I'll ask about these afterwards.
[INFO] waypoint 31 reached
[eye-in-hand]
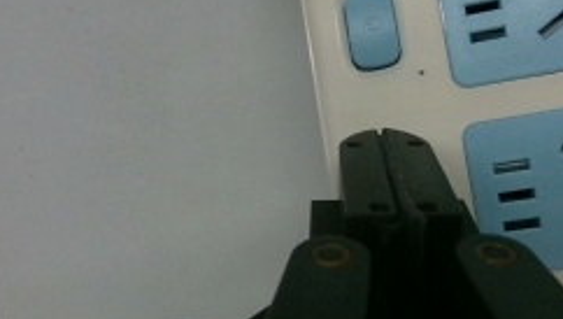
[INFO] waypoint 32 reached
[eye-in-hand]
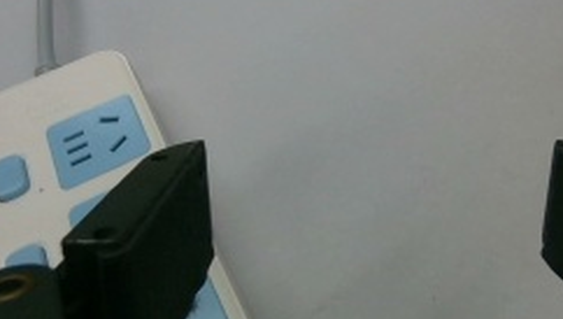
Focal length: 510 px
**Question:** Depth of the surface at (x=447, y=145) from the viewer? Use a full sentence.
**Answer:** Measured from the camera, the surface at (x=447, y=145) is 0.211 meters away.

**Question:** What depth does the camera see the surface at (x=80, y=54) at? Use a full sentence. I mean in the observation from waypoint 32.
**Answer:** The distance from the camera to the surface at (x=80, y=54) is 0.277 meters.

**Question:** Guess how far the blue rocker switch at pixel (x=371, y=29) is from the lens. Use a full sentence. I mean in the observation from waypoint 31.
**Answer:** The photo places the blue rocker switch at pixel (x=371, y=29) at a depth of 0.112 meters.

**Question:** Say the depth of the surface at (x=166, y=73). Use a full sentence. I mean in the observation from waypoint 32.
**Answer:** Looking through the camera, the surface at (x=166, y=73) is about 0.260 meters away.

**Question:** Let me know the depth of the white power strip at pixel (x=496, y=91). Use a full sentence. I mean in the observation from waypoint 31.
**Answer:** Looking through the camera, the white power strip at pixel (x=496, y=91) is about 0.106 meters away.

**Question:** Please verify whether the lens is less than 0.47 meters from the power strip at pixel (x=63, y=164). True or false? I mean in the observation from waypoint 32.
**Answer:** true

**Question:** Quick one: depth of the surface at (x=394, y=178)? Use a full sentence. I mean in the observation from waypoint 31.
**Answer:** The camera depth at the surface at (x=394, y=178) is 0.083 meters.

